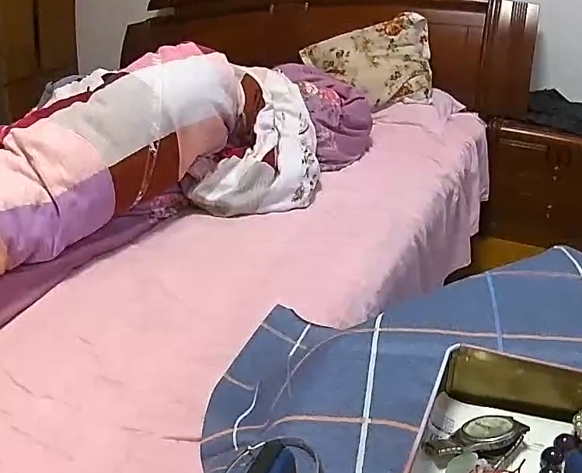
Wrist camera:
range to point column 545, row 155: 150 centimetres
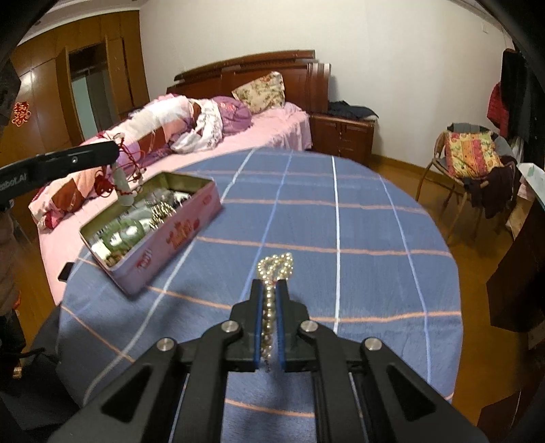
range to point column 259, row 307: 9 centimetres
